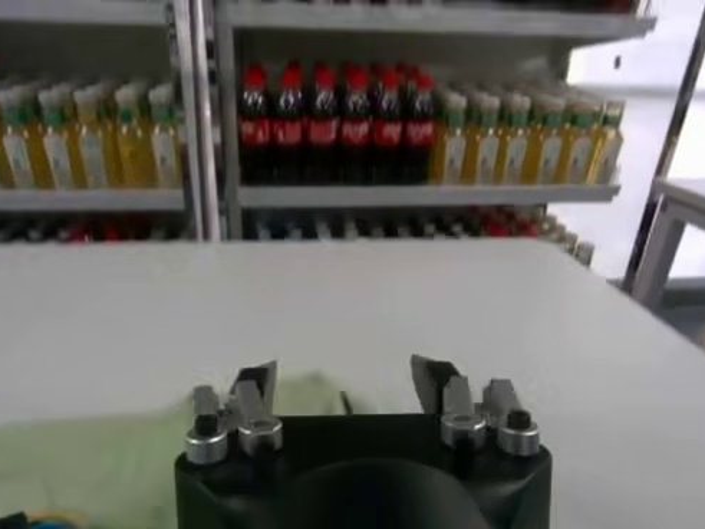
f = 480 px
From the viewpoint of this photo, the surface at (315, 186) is 103.8 cm away.
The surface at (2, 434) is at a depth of 28.1 cm.
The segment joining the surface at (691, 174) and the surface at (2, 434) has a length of 220.6 cm.
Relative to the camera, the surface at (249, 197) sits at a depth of 100.5 cm.
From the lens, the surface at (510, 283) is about 50.3 cm away.
